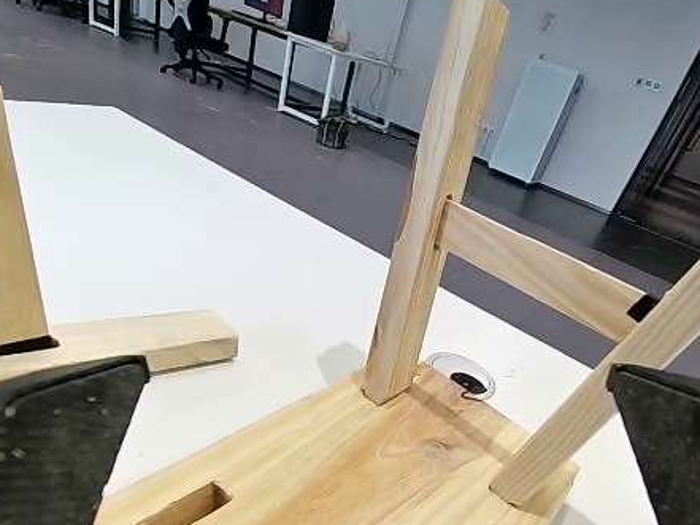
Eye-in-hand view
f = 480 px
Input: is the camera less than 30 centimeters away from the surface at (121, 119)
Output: nope
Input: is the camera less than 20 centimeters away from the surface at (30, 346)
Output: nope
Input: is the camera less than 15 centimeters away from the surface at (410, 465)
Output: nope
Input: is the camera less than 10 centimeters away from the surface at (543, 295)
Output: nope
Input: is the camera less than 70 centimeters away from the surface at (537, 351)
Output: yep
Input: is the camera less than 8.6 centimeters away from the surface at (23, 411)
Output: yep
